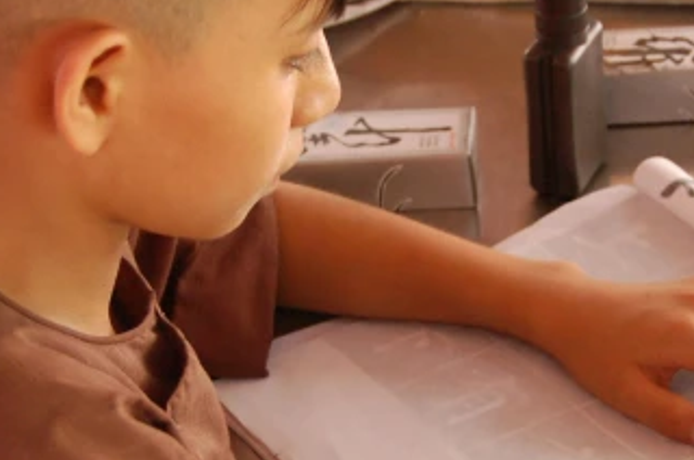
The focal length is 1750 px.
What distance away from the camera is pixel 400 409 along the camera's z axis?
0.81 meters

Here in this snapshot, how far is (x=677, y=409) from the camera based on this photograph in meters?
0.77

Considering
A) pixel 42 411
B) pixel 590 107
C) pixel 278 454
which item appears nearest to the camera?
pixel 42 411

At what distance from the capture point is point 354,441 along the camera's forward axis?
0.79 m

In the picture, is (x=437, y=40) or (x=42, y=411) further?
(x=437, y=40)

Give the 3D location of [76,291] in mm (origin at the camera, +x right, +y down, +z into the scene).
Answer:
(-107, 25, 701)

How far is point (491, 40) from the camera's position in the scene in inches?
42.7

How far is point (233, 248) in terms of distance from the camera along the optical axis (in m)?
0.90

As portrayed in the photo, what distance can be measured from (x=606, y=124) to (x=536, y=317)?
0.58 feet

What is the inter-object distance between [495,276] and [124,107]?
278 mm

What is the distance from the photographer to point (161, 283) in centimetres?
89

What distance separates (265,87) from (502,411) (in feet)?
0.74

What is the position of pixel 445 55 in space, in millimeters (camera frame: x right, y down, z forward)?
(61, -108, 1076)

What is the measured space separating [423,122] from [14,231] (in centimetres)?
35

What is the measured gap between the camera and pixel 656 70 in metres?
0.97

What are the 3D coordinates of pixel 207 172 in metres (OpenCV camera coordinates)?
(-0.05, -0.02, 0.66)

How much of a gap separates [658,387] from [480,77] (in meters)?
0.31

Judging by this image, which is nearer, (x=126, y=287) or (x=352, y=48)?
(x=126, y=287)

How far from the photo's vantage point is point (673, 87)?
3.19ft

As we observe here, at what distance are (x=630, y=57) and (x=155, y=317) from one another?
369mm

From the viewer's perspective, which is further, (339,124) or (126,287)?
(339,124)

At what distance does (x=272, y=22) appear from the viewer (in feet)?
2.14

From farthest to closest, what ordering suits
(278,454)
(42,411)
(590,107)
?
1. (590,107)
2. (278,454)
3. (42,411)
